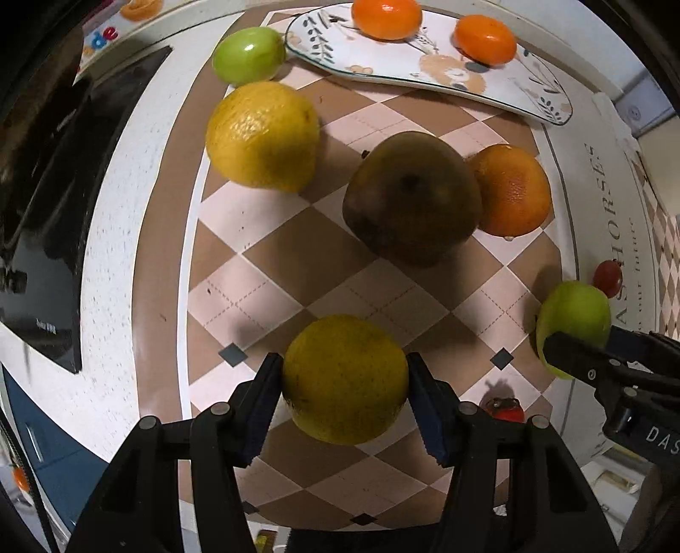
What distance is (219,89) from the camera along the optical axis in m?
0.158

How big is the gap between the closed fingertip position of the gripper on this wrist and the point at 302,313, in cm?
3.0

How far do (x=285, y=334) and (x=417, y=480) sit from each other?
0.406ft

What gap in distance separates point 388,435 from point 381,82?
233 mm

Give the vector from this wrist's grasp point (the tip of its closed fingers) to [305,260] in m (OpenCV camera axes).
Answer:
(-0.019, -0.050, 0.010)

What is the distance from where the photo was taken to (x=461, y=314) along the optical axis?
0.136 meters

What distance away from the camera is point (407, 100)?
0.153 m

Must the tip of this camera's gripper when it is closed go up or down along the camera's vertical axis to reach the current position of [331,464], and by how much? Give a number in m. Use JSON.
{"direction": "down", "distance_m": 0.068}

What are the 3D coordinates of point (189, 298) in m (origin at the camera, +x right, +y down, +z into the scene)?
(-0.092, 0.006, 0.139)

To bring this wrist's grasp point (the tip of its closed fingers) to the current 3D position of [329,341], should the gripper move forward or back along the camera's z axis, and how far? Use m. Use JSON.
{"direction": "back", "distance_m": 0.040}

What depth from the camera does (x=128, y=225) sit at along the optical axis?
0.145 m

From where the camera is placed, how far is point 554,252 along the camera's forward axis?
14.0 centimetres

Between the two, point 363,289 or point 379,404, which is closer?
point 379,404

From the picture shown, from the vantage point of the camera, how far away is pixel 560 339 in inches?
3.35

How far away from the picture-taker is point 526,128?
152 mm

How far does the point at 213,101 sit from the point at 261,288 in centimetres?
16.9

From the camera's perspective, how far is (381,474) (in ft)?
0.415

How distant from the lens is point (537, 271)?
13.8 centimetres

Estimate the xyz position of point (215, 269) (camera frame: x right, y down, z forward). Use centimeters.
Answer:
(-7.4, -1.1, 14.1)

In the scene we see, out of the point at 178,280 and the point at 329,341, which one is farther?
the point at 178,280

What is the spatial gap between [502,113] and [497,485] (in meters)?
0.296

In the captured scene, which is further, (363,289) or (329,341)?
(363,289)

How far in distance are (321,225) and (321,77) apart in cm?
13.3

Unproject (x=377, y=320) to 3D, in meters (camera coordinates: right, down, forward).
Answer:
(0.019, 0.017, 0.137)
